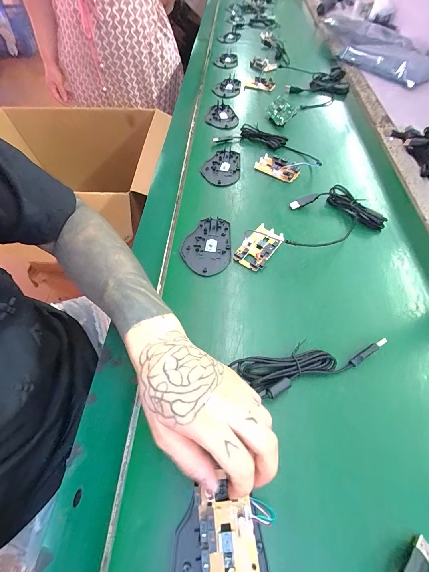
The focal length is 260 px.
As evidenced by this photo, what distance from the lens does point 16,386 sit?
0.842 ft

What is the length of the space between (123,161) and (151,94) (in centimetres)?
25.5

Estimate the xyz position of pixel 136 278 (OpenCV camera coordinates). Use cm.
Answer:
(-8.2, -0.8, 27.8)

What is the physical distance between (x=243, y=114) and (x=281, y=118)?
120 millimetres

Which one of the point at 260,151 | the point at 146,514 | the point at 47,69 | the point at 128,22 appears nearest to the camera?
the point at 146,514

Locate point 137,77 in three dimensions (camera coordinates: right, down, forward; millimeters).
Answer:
(-260, -701, 885)

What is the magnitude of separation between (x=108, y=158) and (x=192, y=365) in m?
1.090

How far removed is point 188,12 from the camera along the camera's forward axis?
1981 mm

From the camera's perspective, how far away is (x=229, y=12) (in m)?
1.369

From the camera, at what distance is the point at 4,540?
0.321 m

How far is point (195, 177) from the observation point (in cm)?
51.2

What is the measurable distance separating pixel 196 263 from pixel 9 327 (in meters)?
0.225

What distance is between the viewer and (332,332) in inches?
13.00

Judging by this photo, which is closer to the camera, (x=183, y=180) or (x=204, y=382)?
(x=204, y=382)

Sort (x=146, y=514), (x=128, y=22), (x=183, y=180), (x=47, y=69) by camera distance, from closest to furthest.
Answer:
(x=146, y=514) → (x=183, y=180) → (x=128, y=22) → (x=47, y=69)

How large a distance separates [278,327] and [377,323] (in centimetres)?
12.7

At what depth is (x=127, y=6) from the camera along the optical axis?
2.536 feet

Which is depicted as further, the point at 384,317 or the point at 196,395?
the point at 384,317

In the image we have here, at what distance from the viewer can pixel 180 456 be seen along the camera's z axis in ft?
0.682

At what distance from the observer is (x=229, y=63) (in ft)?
2.848

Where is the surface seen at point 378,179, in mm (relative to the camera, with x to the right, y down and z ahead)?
(313, -203, 504)

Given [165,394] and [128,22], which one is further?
[128,22]

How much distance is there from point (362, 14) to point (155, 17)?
964mm
